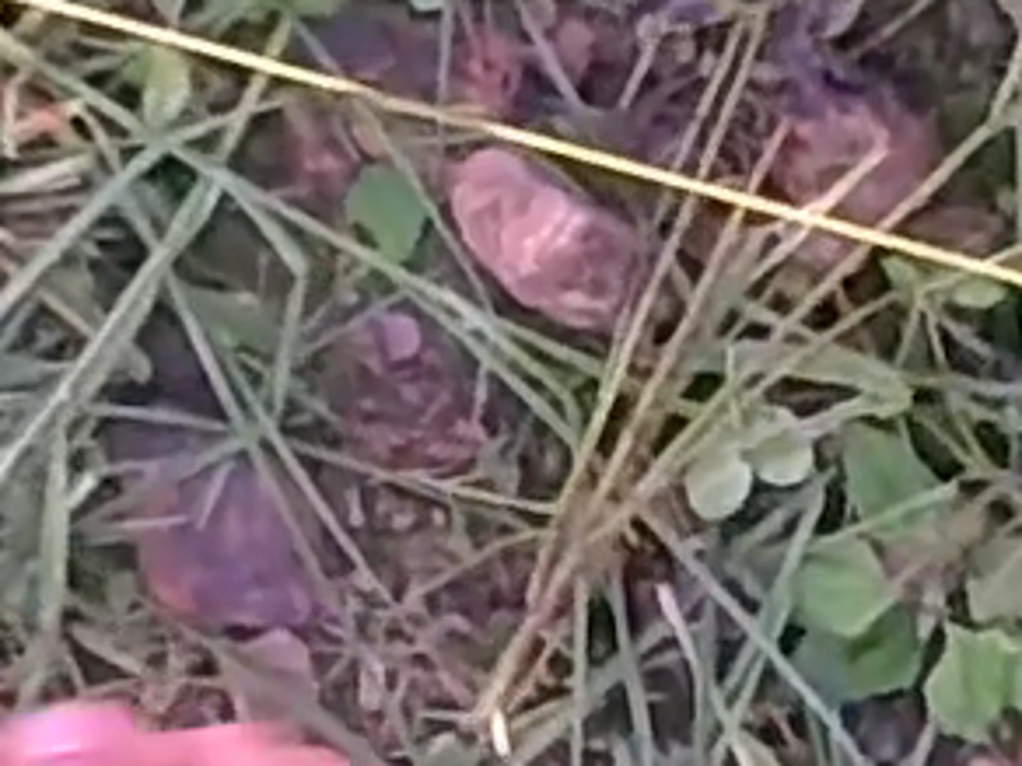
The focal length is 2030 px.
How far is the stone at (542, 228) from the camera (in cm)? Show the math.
Endpoints: (449, 171), (628, 297)
Physical size ≈ 8.4 cm
Size in the image = √((628 - 449)² + (297 - 171)²) = 219 px
Distance = focal length × physical size / size in the image = 2030 × 8.4 / 219 = 77.9 cm
